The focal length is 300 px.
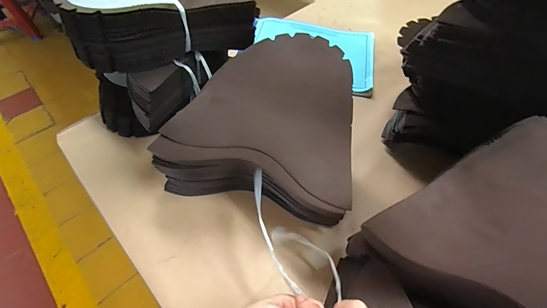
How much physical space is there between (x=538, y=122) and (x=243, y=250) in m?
0.372

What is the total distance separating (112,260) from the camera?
1.104 metres

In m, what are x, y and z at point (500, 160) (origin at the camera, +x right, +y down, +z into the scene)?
(0.224, 0.007, 0.292)

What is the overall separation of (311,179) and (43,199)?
1.319m

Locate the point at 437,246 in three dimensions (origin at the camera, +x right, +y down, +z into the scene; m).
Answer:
(0.158, 0.090, 0.284)

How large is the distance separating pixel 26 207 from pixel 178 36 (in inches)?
49.13

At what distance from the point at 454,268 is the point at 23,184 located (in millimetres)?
1583

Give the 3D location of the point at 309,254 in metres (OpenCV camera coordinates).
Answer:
(0.049, 0.139, 0.407)

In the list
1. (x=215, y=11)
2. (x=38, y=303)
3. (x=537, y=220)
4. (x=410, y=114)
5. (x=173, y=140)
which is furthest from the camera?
(x=38, y=303)

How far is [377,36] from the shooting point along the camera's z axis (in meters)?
0.688

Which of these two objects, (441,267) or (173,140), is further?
(173,140)

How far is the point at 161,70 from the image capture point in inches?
17.01

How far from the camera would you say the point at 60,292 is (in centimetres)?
105.2

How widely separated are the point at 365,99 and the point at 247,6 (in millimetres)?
280

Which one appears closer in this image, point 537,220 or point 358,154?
point 537,220

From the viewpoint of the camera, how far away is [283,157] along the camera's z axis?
391 mm

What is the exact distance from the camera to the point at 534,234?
270 millimetres

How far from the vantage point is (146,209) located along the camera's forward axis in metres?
0.447

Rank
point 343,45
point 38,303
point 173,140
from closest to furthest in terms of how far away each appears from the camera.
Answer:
point 173,140
point 343,45
point 38,303

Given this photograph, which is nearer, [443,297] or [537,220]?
[537,220]

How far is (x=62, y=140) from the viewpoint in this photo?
20.35 inches

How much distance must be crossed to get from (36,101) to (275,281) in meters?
1.663

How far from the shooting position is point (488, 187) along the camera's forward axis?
28.8 cm
